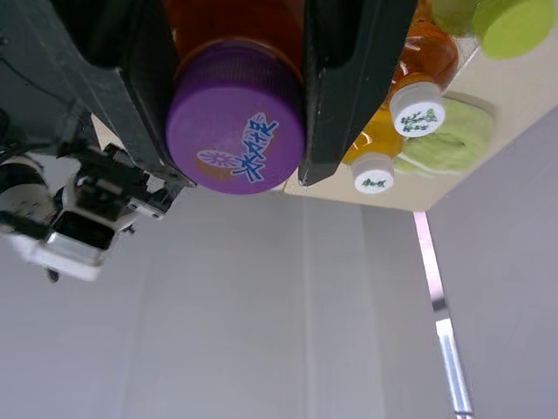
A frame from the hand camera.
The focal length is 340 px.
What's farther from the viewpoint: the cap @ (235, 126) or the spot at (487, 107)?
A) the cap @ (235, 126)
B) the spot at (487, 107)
B)
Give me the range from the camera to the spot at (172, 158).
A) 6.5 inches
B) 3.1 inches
B)
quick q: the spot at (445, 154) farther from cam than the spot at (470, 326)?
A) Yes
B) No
B)
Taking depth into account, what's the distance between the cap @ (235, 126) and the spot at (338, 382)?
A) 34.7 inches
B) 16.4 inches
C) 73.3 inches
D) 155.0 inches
A)
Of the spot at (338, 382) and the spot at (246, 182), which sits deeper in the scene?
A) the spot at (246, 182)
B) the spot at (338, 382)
B)
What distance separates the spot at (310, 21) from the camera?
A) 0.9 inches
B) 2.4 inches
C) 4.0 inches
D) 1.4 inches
B)
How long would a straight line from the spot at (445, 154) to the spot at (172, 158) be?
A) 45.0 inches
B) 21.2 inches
B)
